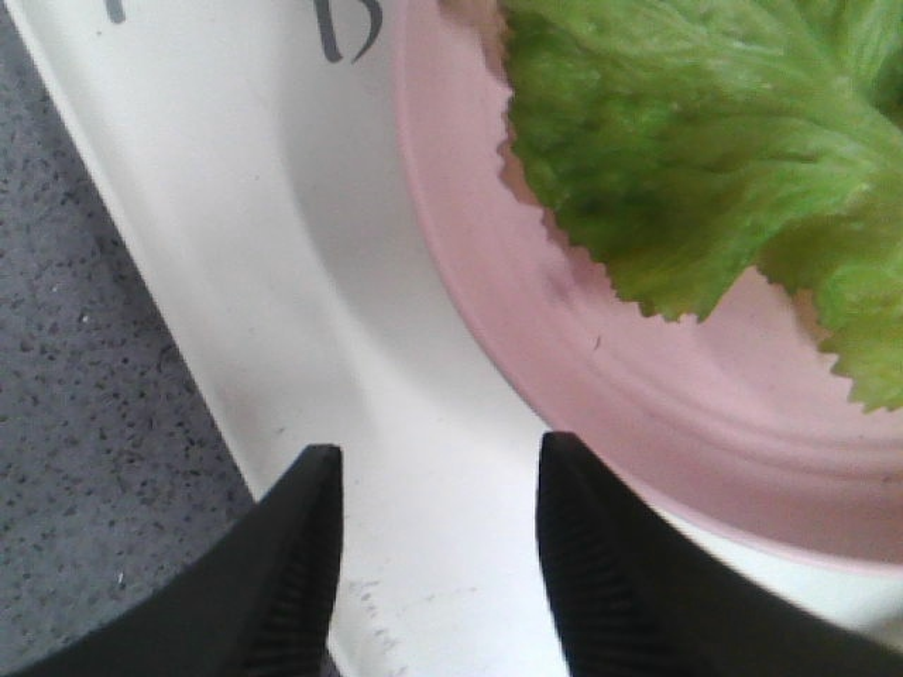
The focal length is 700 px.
The lettuce leaf: lateral and vertical shift needed to align the TCP in cm?
Answer: Right by 5.2 cm / up by 5.3 cm.
Camera view: the round pink plate left or right of the gripper?
Answer: Right.
Advance the TCP 1 cm along its approach direction: would it remain short of the round pink plate?
Answer: Yes.
Along the tool's pointing axis, how far past the tip is the lettuce leaf in cm?
Answer: About 3.7 cm.
